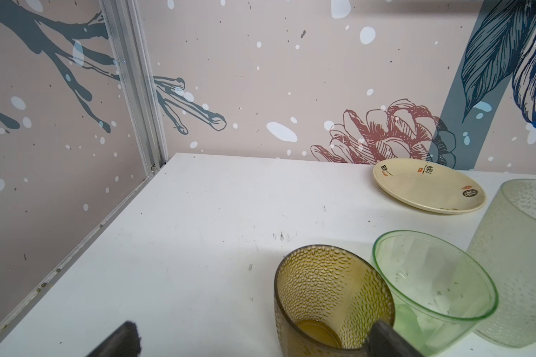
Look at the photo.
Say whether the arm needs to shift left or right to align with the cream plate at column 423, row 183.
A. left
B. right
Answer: B.
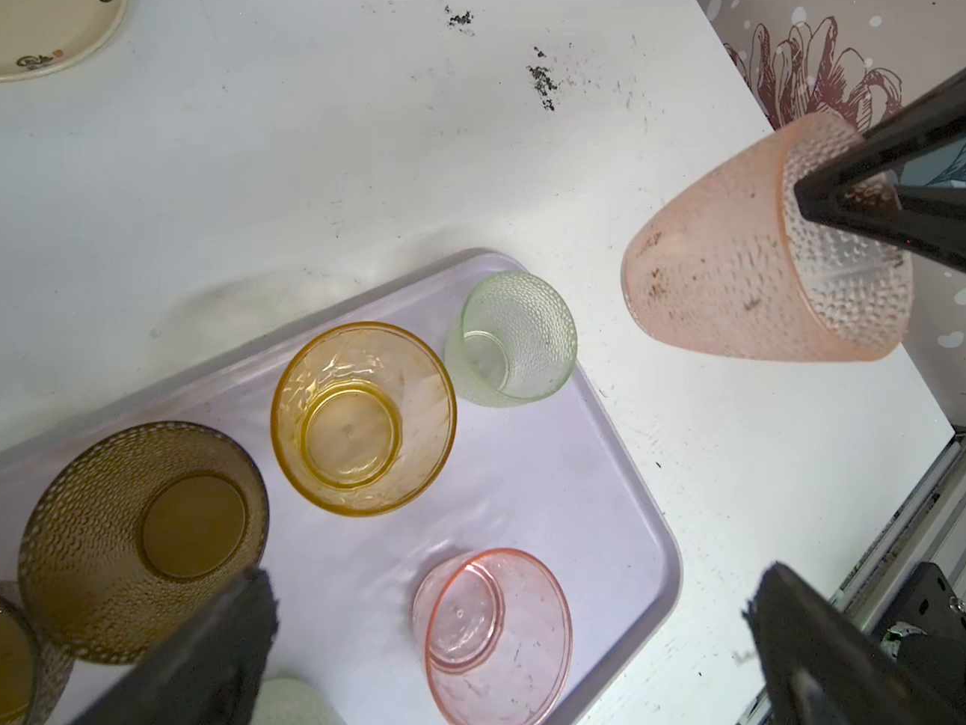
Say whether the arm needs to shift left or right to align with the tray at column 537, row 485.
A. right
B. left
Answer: A.
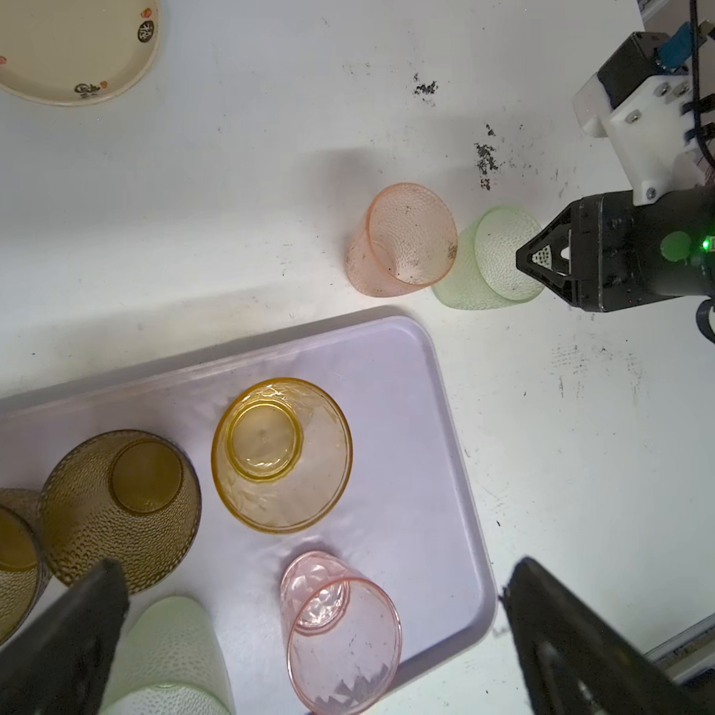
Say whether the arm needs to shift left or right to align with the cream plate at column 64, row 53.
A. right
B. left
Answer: B.
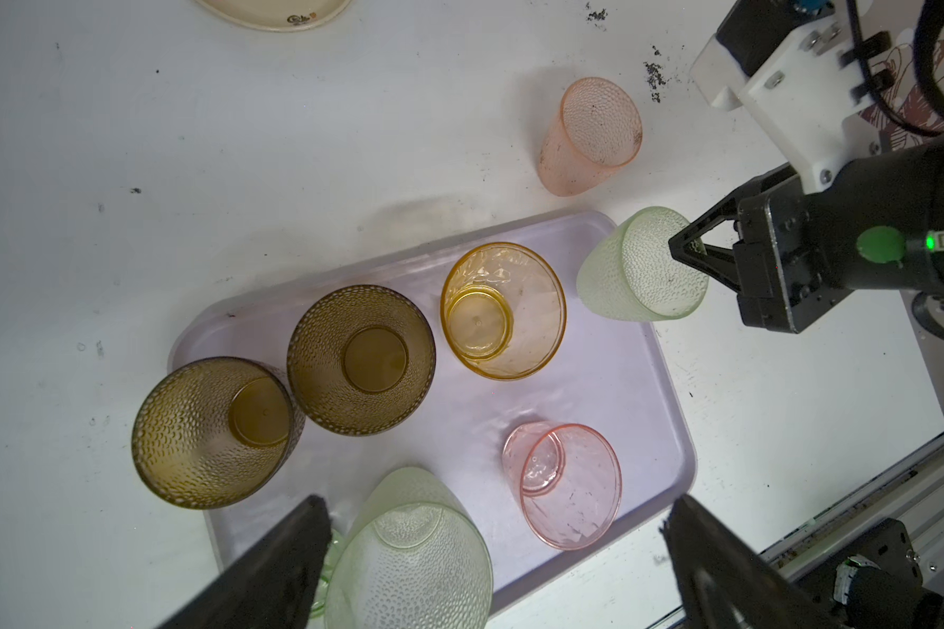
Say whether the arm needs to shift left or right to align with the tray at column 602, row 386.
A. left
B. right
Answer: B.
